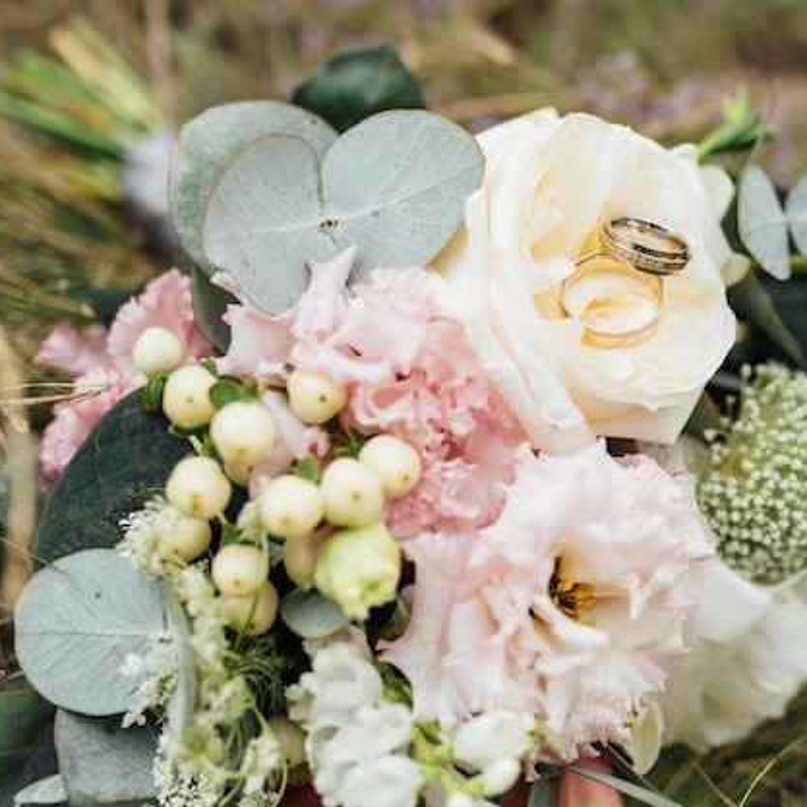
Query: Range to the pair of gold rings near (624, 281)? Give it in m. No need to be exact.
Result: Maybe 0.33 metres.
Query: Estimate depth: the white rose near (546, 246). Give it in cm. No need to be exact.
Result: The white rose near (546, 246) sits about 32 centimetres away.
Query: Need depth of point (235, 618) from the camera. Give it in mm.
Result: Around 291 millimetres.
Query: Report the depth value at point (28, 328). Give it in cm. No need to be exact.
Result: I'd say 41 centimetres.
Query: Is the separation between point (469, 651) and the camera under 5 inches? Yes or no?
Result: no
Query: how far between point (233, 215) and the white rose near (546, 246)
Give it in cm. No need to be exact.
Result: About 6 centimetres apart.
